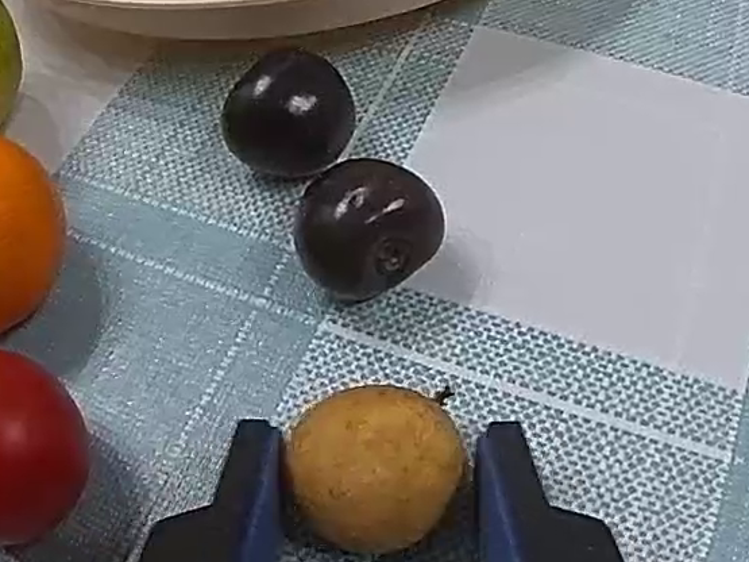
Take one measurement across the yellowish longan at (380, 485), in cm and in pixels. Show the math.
True size ≈ 2.5 cm
Endpoints: (356, 385), (397, 553)
Apparent size = √((397 − 356)² + (553 − 385)²) = 173 px
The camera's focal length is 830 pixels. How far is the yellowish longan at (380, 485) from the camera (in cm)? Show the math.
Depth = focal length × true size / apparent size = 830 × 2.5 / 173 = 12.0 cm
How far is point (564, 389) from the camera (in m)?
0.141
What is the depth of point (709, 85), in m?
0.184
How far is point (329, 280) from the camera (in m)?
0.143
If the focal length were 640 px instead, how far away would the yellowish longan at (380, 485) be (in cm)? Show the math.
Depth = focal length × true size / apparent size = 640 × 2.5 / 173 = 9.2 cm
